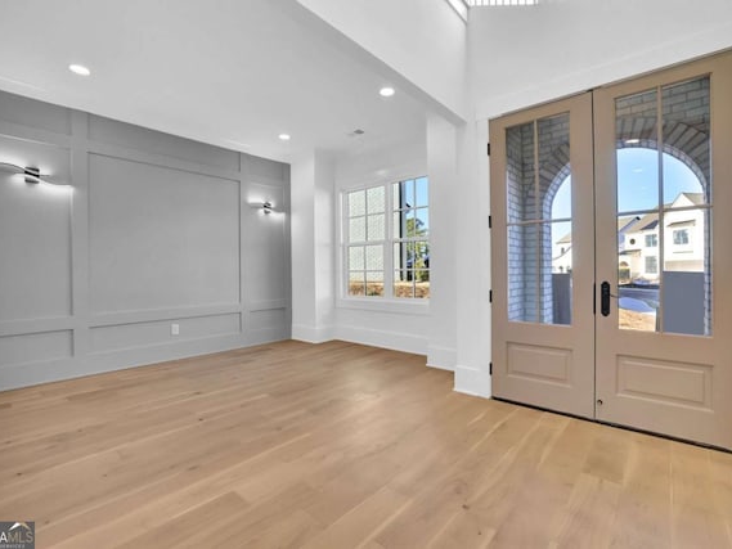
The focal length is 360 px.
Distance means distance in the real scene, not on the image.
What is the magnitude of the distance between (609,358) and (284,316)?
4.71m

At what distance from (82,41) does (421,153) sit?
3.74 m

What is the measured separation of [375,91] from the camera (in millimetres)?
3743

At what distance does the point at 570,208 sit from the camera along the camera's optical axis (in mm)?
2829

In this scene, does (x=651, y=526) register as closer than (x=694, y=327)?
Yes

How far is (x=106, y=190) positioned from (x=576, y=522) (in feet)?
17.2

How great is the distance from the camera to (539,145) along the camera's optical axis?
296 cm

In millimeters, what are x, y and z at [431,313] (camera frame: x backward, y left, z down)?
(-4368, -793, 467)

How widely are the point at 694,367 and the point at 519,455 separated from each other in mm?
1308

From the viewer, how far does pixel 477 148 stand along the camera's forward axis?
325 centimetres

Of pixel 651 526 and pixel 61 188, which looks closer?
pixel 651 526

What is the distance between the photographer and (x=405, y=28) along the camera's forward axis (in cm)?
260

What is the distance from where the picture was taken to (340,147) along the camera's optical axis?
5.55 m

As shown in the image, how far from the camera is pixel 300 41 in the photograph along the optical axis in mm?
2903

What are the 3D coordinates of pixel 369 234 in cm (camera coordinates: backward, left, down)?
(-574, -6, -63)

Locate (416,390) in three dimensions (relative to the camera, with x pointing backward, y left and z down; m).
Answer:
(-3.49, -0.48, 1.12)

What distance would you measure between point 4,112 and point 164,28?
2.27 meters

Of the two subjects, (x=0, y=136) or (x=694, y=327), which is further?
(x=0, y=136)

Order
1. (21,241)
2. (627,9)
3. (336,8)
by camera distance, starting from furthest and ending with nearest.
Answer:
(21,241), (627,9), (336,8)

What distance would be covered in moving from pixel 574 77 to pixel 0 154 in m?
5.31

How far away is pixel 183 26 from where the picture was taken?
2.72 meters

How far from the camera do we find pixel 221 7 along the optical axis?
253 cm

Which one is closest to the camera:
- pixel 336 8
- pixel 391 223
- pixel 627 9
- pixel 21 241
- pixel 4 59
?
pixel 336 8
